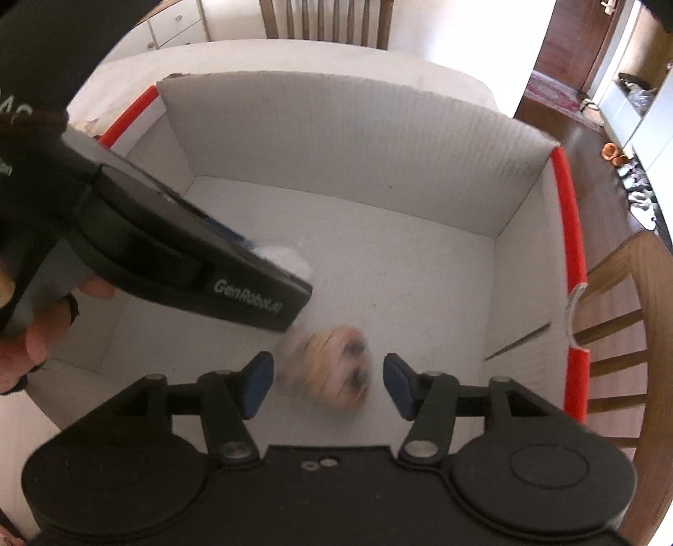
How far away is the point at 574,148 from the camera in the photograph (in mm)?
1396

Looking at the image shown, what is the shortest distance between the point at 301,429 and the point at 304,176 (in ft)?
0.60

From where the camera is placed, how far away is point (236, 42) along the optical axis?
1.322ft

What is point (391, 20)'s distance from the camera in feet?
2.39

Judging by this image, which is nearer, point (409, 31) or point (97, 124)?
point (97, 124)

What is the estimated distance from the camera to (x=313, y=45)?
377 millimetres

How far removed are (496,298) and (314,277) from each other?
0.430 feet

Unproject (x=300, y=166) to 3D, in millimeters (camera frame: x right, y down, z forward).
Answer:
(-23, -92, 228)

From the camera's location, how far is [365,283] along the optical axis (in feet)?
0.70

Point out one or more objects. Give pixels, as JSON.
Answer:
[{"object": "bag", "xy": [290, 256]}, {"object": "bunny plush", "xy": [332, 365]}]

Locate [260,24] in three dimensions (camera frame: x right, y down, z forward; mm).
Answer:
(-275, -1037, 896)

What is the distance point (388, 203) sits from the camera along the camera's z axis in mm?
235

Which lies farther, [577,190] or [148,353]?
[577,190]

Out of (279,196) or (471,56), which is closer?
(279,196)

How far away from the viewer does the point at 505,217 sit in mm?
211

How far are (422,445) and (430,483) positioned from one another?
0.46 inches

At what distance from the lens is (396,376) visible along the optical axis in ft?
0.35

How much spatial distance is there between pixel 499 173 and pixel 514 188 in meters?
0.02
